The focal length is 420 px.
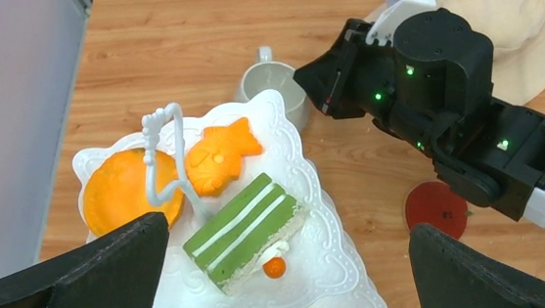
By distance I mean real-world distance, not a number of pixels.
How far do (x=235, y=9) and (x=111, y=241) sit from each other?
0.62 m

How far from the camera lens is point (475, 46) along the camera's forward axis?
0.30 meters

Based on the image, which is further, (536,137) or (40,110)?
(40,110)

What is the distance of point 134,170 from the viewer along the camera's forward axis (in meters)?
0.26

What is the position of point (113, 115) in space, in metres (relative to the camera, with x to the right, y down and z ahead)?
(-0.226, -0.053, 0.612)

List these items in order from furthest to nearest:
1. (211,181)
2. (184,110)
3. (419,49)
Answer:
1. (184,110)
2. (419,49)
3. (211,181)

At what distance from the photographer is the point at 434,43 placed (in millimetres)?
308

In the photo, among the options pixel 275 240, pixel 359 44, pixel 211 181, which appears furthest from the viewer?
pixel 359 44

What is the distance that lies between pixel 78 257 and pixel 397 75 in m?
0.29

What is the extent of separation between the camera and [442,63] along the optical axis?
0.30 m

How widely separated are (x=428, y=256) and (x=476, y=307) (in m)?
0.03

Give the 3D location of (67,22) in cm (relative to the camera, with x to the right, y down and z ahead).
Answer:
(-32.4, -20.8, 68.9)

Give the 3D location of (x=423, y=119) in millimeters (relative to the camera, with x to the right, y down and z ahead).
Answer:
(130, -29, 360)

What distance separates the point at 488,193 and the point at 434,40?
0.12 metres

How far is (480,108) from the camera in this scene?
1.096 ft

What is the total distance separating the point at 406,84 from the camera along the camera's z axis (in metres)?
0.33

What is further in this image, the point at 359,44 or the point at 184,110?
the point at 184,110

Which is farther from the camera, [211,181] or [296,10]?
[296,10]

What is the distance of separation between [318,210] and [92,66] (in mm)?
519

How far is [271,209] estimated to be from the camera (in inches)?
9.79

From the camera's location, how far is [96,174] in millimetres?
266

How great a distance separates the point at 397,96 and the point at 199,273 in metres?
0.22

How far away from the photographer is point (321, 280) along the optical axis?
24.6 cm
